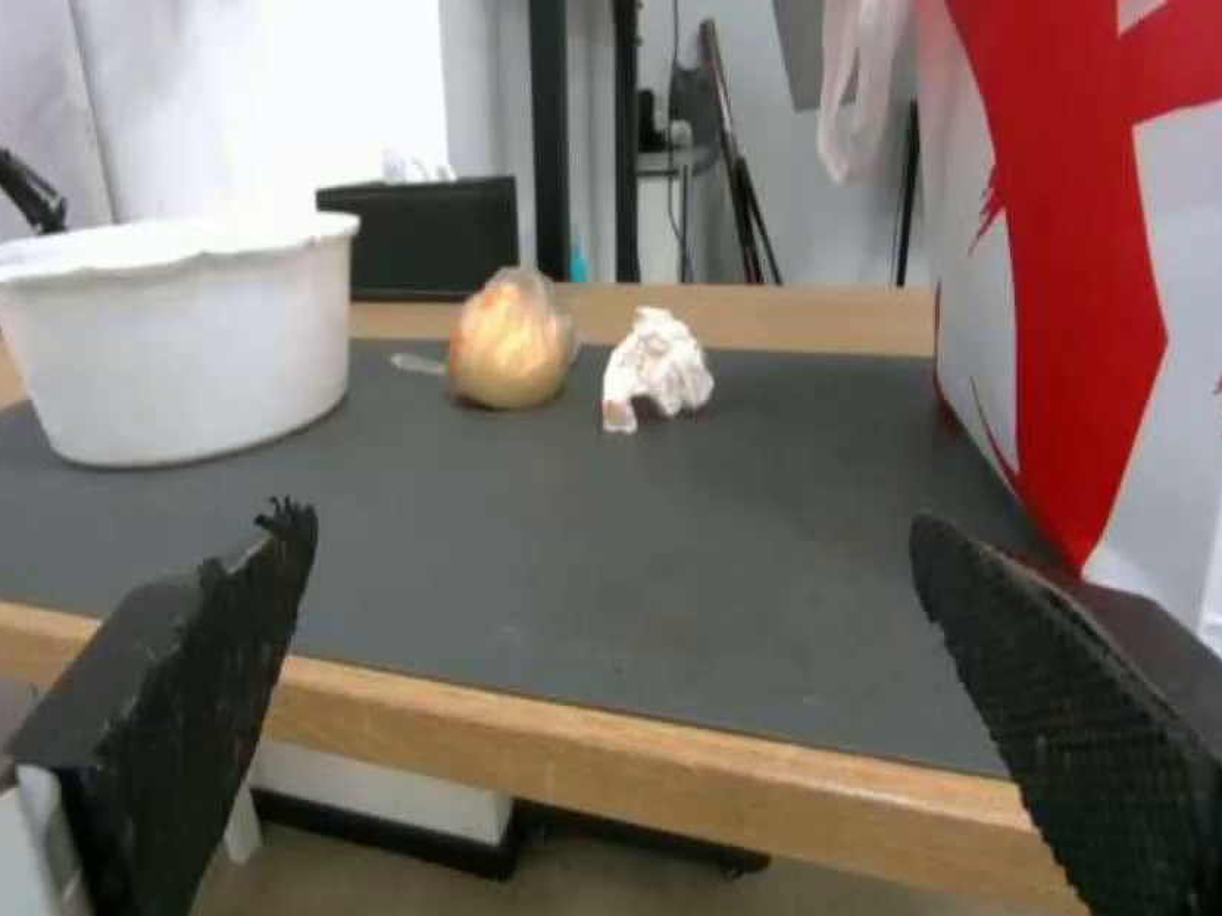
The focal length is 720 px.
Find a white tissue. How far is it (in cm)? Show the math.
Pixel: (660, 365)
Edges: (603, 381), (700, 347)
Apparent span = √((700 − 603)² + (381 − 347)²) = 103 px
Real span ≈ 6.7 cm
Distance = focal length × real span / apparent span = 720 × 6.7 / 103 = 46.8 cm
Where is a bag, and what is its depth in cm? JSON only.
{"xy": [1093, 127], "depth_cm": 21.4}
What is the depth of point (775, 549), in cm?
33.4
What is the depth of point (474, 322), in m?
0.47
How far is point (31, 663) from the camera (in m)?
0.32
